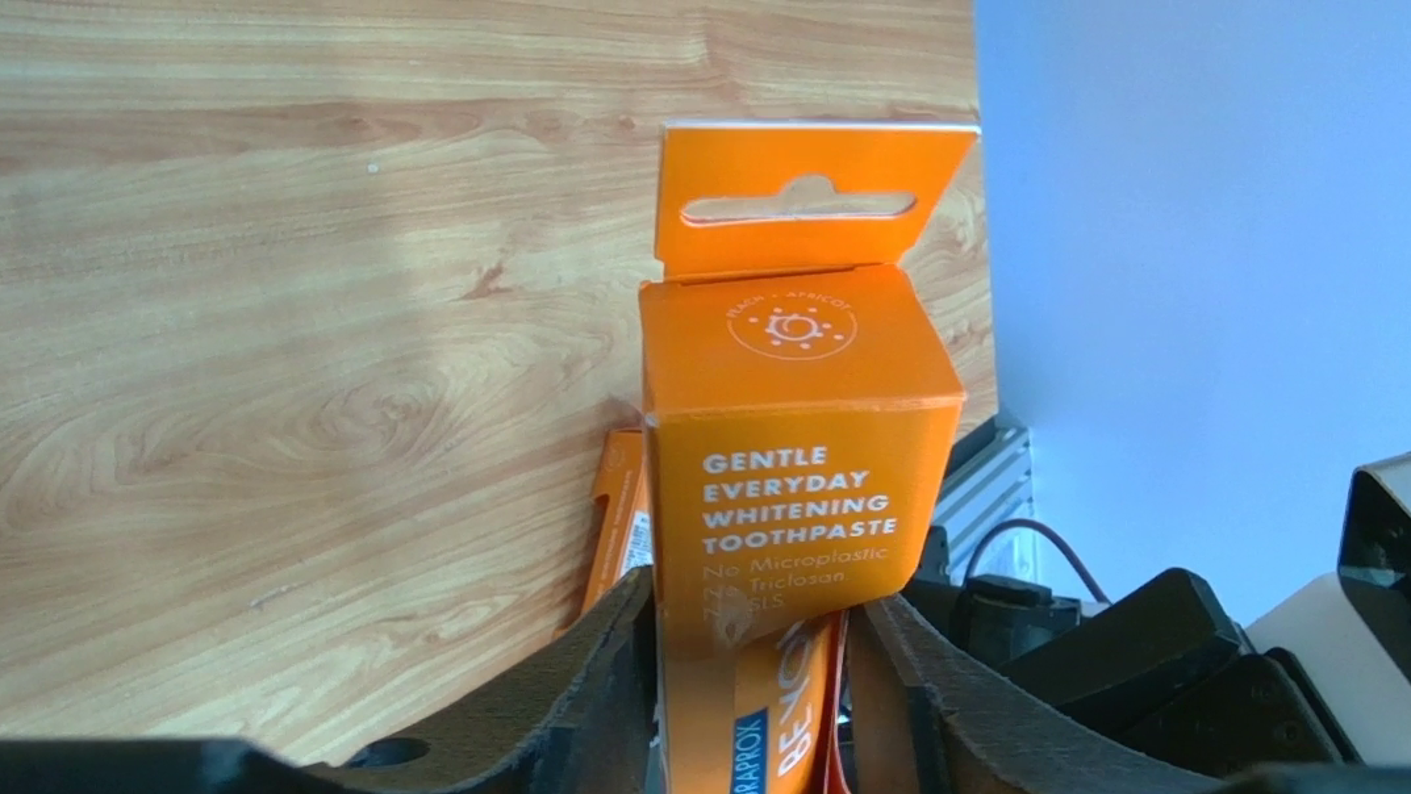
camera depth of the box located at x=802, y=389	10 centimeters
the box located at x=802, y=389 longest dimension	6 centimeters
breadth of the box located at x=802, y=389	4 centimeters
